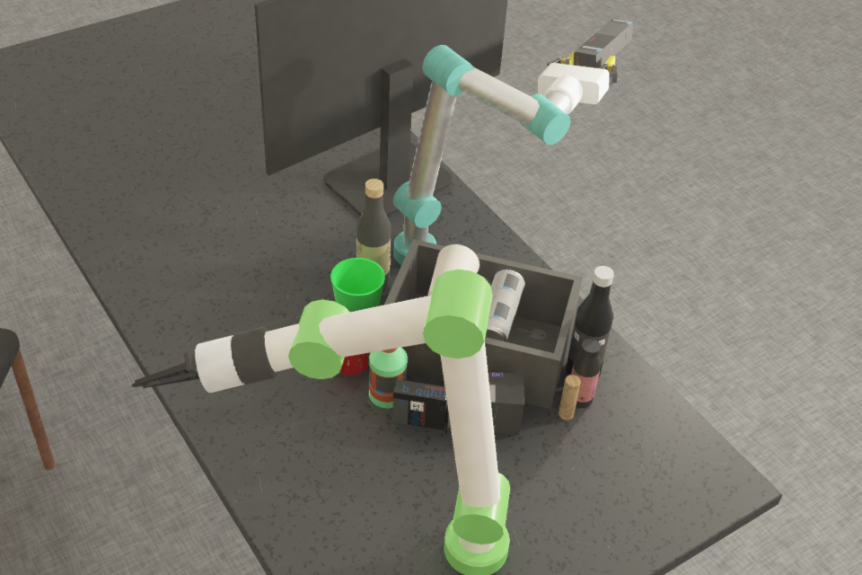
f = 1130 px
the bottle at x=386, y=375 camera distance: 6 ft
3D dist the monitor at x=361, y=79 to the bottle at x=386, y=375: 2 ft
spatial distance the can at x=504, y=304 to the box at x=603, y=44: 2 ft
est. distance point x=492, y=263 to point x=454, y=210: 1 ft
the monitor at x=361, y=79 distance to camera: 7 ft
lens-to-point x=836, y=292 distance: 11 ft
